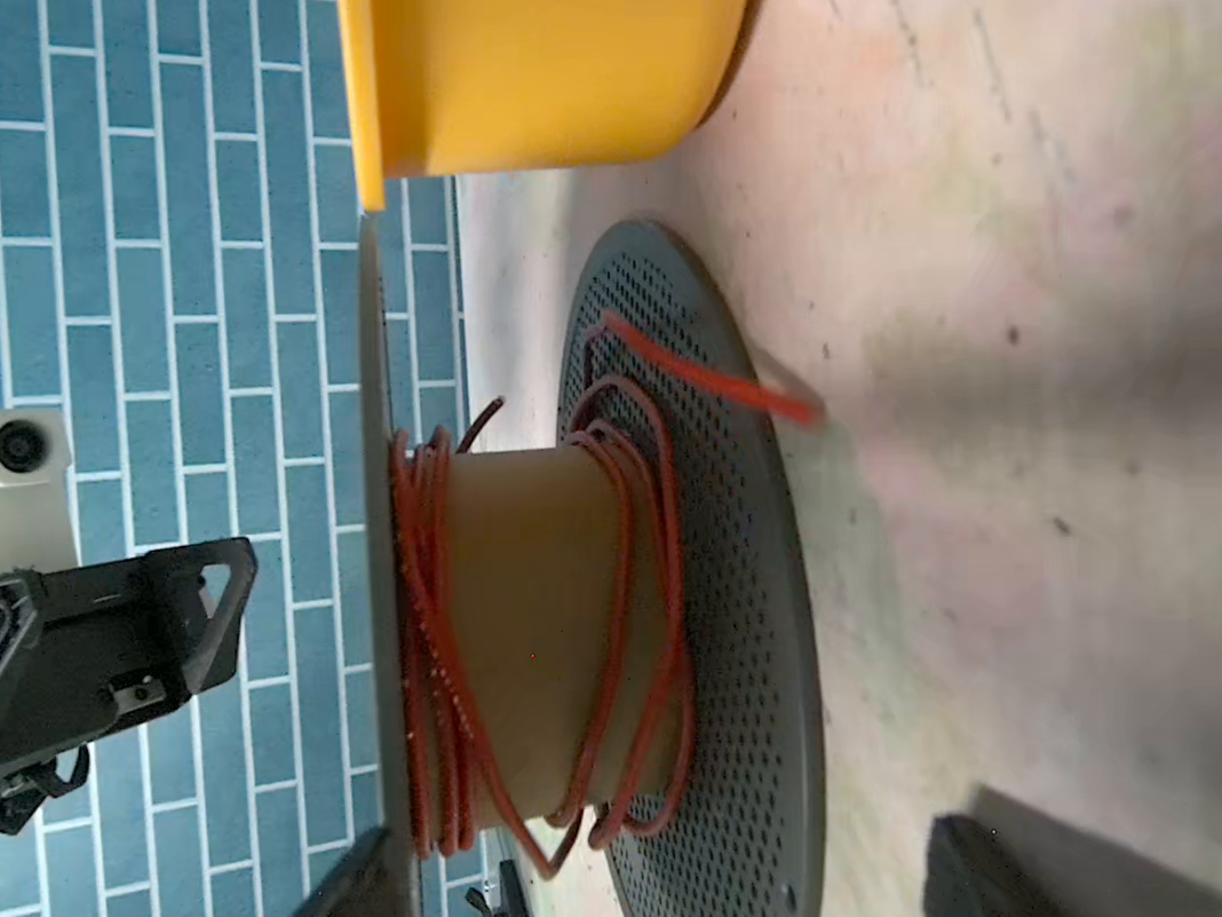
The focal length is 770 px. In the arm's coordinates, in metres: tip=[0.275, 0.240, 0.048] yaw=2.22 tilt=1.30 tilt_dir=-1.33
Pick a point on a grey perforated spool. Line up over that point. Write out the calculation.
Grey perforated spool: at (719, 886)
Going straight down, the gripper lands at: (905, 811)
Gap right in the picture ≈ -0.059 m
Gap up in the picture ≈ -0.047 m
Picture right, in the arm's axes = (cos(yaw), sin(yaw)) = (cos(2.22), sin(2.22)) = (-0.605, 0.797)
Picture up, in the arm's axes = (-sin(yaw), cos(yaw)) = (-0.797, -0.605)
Move = gap right × picture right + gap up × picture up = -0.059 × (-0.605, 0.797) + (-0.047) × (-0.797, -0.605) = (0.073, -0.019) m
Goal = tip + move = (0.275, 0.240) + (0.073, -0.019) = (0.348, 0.221) m
Distance to move = √(0.073² + (-0.019)²) = 0.075 m
Already lined up (within 0.02 m)? 0.075 ≥ 0.02, so no
